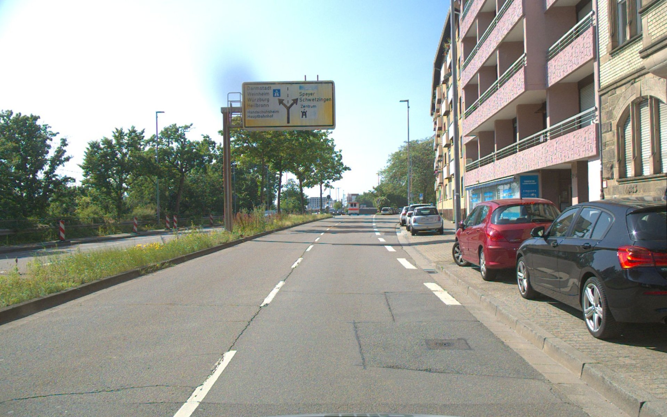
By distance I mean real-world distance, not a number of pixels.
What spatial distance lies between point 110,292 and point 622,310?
8575 millimetres

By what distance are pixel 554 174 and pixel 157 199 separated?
139 ft

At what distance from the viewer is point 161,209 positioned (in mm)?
54007

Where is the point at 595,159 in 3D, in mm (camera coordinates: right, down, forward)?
(7938, -1351, 17326)

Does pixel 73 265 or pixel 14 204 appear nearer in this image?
pixel 73 265

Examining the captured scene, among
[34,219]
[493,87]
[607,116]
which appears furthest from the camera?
[34,219]

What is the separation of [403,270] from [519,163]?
1341cm

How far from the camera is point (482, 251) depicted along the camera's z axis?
1119 centimetres

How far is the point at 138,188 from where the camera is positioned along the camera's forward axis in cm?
5780

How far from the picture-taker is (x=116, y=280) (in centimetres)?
1181

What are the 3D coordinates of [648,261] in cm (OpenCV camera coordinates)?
(299, 52, 541)

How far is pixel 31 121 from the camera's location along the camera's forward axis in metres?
39.9

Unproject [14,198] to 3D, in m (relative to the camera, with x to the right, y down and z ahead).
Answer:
(-21.61, -0.40, 37.37)

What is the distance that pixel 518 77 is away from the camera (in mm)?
22343

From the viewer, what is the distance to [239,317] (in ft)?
26.4

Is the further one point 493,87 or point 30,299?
point 493,87

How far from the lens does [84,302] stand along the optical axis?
9.38 meters

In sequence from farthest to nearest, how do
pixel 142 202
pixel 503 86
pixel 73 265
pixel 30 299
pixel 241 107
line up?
pixel 142 202 > pixel 241 107 > pixel 503 86 > pixel 73 265 > pixel 30 299

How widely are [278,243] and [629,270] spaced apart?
66.0ft

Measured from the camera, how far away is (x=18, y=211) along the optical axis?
3713 cm

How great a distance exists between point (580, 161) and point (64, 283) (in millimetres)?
18156

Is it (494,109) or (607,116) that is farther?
(494,109)

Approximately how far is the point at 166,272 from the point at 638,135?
12438mm
